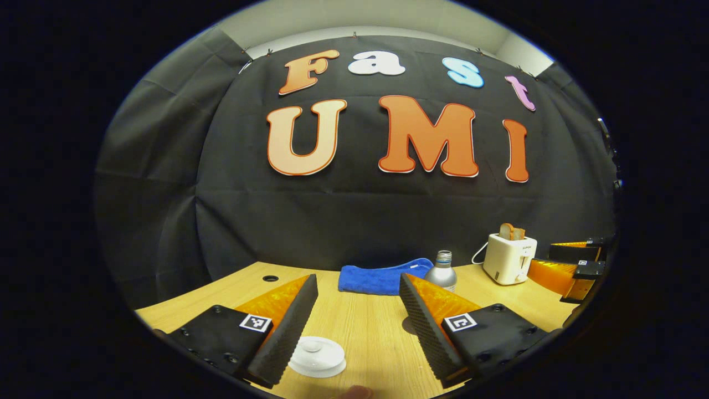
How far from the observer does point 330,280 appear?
52.5 cm

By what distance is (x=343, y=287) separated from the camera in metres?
0.454

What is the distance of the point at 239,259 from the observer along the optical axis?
1.934 feet

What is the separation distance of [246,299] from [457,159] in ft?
2.556

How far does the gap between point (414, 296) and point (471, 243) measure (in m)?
0.598

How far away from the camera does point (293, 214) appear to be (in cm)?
57.8

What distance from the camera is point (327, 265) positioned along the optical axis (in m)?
0.594

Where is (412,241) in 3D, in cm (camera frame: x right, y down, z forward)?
(19.2, 15.1, 56.1)

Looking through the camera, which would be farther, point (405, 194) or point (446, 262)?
point (405, 194)

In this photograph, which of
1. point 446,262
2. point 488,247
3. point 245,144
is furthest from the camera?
point 245,144

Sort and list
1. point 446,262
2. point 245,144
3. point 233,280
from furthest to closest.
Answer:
1. point 245,144
2. point 233,280
3. point 446,262

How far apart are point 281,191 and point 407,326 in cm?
57.7

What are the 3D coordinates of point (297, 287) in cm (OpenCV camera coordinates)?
(-4.3, 7.3, 11.4)

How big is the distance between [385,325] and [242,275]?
491 mm

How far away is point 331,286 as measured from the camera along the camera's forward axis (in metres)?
0.480

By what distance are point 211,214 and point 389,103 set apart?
0.824 metres

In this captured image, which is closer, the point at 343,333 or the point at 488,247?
the point at 343,333

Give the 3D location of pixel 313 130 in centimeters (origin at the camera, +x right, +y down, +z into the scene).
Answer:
(-14.4, -27.9, 55.5)

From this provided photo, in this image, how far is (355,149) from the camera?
1.791 ft

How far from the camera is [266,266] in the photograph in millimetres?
578

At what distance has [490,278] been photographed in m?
0.410

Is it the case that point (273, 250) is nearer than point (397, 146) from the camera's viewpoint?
No

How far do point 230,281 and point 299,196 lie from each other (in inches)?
15.95
